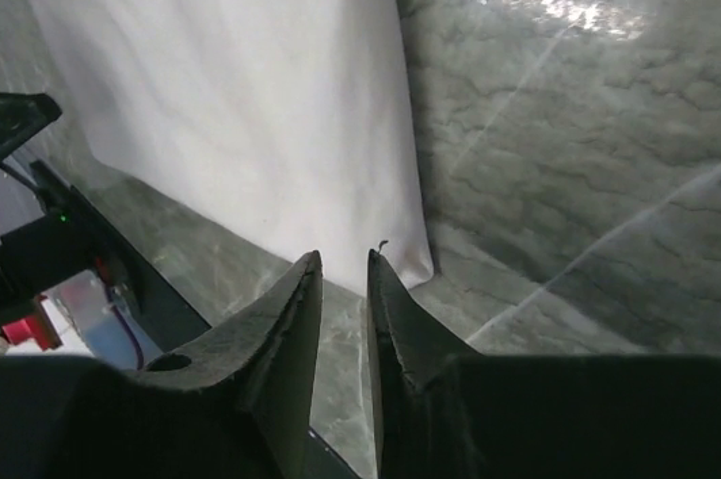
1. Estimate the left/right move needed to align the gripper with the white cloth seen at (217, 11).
Left 0.040 m.
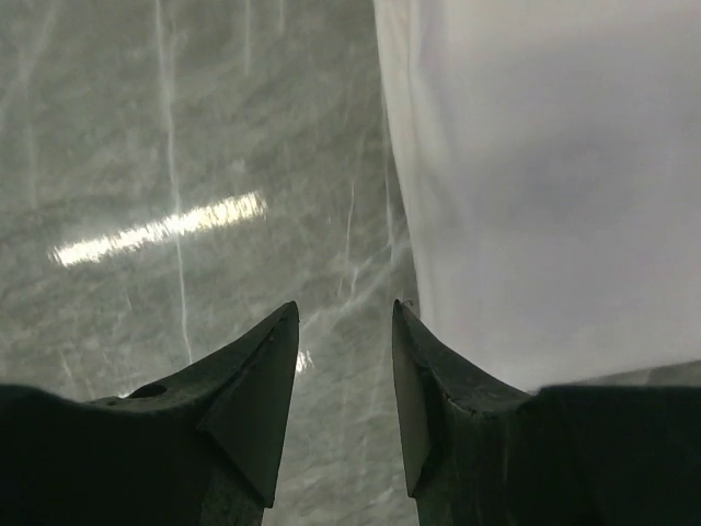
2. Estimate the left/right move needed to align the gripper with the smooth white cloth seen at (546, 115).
Right 0.101 m.
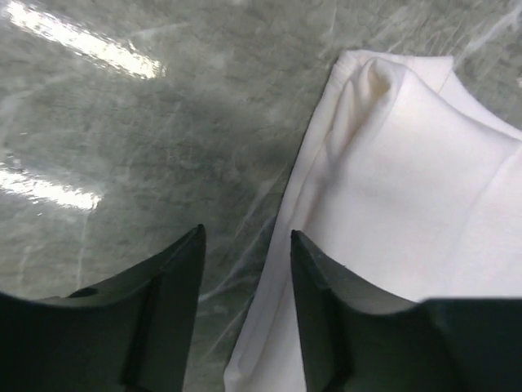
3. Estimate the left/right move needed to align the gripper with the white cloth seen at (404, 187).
Right 0.082 m.
